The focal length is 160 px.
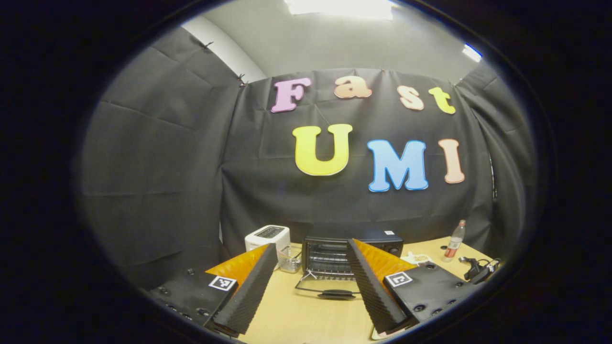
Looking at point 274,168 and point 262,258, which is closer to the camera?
point 262,258

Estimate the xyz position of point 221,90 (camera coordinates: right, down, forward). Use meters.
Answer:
(-0.702, -0.797, 0.933)

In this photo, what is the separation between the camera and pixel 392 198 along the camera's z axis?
0.733 meters

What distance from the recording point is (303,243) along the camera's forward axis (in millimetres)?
496

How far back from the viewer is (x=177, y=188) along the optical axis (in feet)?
1.984

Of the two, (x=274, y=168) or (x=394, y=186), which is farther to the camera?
(x=274, y=168)

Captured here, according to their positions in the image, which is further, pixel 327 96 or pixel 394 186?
pixel 327 96

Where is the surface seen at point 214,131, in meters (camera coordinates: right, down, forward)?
(-0.630, -0.342, 0.877)

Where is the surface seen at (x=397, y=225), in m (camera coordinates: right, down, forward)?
(0.506, 0.315, 0.701)

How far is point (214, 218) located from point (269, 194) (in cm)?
41.6

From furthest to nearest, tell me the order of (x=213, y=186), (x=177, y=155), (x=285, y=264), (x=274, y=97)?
(x=274, y=97)
(x=213, y=186)
(x=177, y=155)
(x=285, y=264)

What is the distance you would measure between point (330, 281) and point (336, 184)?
1.828 feet

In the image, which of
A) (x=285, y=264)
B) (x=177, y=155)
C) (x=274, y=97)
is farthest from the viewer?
(x=274, y=97)

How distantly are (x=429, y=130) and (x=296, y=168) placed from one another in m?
0.927

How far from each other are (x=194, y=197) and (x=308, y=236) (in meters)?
0.687

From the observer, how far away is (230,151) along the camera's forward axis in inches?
37.61

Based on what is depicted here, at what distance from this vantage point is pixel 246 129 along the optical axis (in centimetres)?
100.4

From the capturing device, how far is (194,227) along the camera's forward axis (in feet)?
2.166

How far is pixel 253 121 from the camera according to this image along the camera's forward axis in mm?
1038

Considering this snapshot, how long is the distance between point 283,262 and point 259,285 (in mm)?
554

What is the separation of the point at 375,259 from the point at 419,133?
3.275ft

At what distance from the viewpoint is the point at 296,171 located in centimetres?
87.2

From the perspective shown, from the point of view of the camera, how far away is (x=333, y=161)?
0.826 meters
